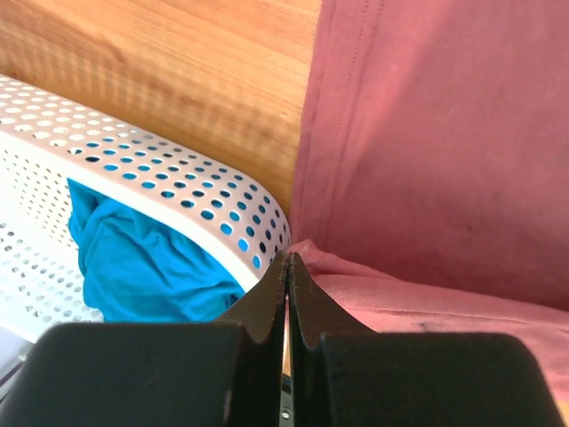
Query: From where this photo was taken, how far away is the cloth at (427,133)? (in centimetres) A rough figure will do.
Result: around 18 cm
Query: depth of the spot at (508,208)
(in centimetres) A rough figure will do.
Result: around 19 cm
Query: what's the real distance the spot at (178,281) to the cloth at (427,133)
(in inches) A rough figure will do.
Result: around 8 in
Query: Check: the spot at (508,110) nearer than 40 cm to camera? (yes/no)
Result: yes
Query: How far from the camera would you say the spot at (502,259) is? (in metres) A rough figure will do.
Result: around 0.20 m
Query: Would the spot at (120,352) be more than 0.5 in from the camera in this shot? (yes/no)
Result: yes
